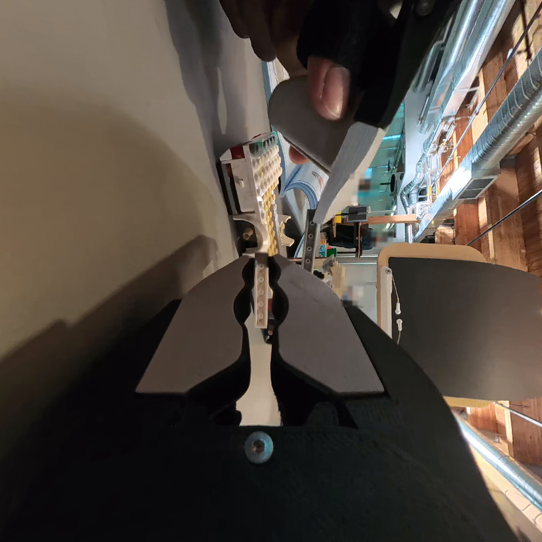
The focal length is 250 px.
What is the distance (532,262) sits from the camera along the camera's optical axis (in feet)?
11.836

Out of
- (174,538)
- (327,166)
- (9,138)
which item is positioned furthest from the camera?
(327,166)

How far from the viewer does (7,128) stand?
58mm

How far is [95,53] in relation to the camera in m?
0.078

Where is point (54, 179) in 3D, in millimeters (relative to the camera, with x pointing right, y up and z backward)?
(-60, 25, -68)

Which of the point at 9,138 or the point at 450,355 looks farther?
the point at 450,355

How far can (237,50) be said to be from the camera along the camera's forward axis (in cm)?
17.9

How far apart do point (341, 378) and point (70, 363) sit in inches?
3.09

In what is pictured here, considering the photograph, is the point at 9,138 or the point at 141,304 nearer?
the point at 9,138

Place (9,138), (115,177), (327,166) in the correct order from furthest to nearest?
(327,166) > (115,177) > (9,138)

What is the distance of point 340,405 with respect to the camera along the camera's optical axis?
0.062 meters

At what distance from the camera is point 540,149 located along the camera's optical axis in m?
3.058

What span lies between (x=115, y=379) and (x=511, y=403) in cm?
506.2

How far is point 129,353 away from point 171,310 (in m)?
0.020

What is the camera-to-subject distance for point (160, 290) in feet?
0.352

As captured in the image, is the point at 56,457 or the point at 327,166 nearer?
the point at 56,457

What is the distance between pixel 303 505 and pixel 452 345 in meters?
0.633

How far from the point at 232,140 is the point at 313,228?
0.085 meters

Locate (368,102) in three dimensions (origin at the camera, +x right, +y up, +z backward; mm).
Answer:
(41, 71, -108)

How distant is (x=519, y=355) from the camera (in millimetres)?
565

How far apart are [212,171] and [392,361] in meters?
0.134

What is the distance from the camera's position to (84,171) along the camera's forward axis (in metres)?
0.075

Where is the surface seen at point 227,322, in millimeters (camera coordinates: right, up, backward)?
(-15, -17, -84)
